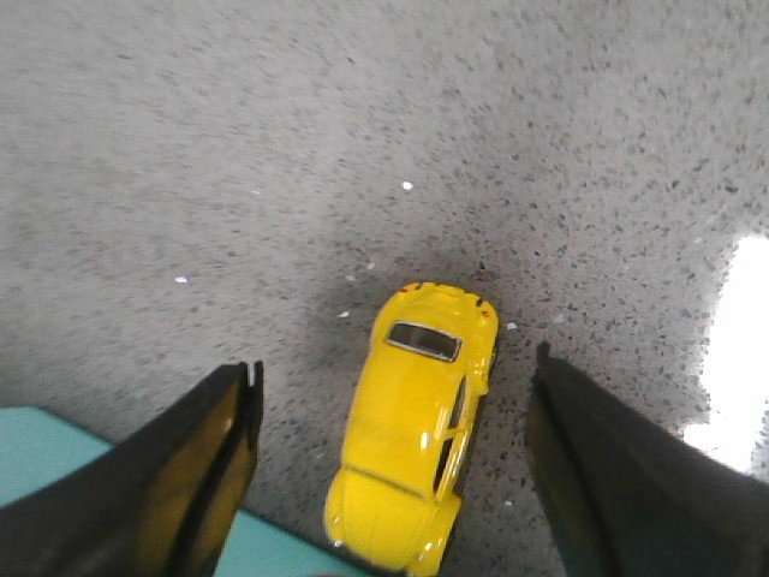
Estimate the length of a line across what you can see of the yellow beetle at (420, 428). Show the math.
Real size ≈ 4.3 cm
Opposite edges: (350, 409), (469, 441)
Apparent size = √((469 - 350)² + (441 - 409)²) = 123 px
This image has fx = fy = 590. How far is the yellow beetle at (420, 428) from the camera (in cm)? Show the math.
Distance = focal length · real size / apparent size = 590 · 4.3 / 123 = 20.6 cm
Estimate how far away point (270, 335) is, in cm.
26.4
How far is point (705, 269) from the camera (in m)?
0.210
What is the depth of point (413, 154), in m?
0.251
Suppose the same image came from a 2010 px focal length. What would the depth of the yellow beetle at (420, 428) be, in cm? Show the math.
Distance = focal length · real size / apparent size = 2010 · 4.3 / 123 = 70.3 cm
